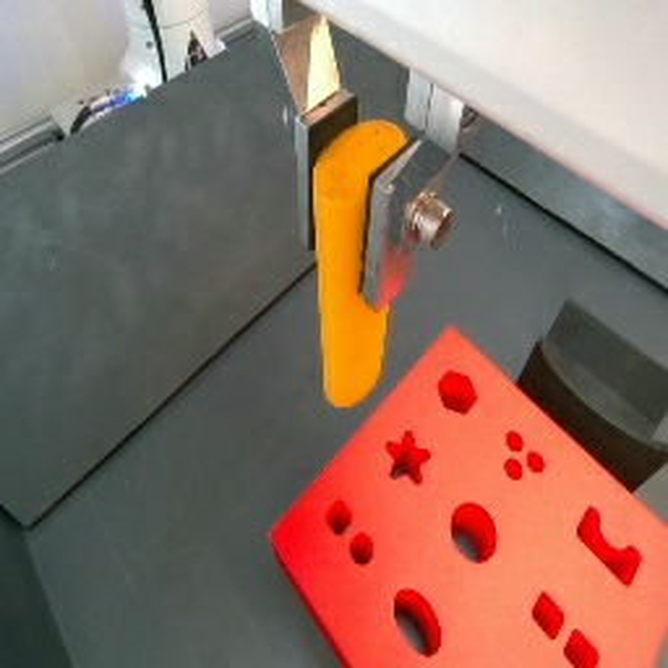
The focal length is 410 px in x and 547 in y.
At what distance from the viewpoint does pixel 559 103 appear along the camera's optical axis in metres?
0.063

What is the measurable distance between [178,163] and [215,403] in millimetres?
192

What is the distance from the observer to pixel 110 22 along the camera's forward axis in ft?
2.701

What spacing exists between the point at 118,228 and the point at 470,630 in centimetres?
40.0

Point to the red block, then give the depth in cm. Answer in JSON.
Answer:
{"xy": [484, 523], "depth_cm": 32.9}

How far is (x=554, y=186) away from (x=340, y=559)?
47.6cm

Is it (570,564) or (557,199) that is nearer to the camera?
(570,564)

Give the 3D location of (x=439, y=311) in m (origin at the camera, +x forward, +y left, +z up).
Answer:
(0.481, -0.133, 0.022)

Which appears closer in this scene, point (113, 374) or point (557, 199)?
point (113, 374)

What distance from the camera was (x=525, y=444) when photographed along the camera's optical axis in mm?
347

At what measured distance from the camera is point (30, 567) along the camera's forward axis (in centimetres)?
34.6

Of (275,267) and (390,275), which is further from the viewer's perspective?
(275,267)

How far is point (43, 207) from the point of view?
0.366 meters

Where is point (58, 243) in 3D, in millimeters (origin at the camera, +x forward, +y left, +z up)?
(372, 246, 64)

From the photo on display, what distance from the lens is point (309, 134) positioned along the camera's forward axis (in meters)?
0.131

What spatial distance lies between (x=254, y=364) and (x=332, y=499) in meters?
0.167

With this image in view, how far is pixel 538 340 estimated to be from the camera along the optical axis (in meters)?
0.373

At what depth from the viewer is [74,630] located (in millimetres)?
330
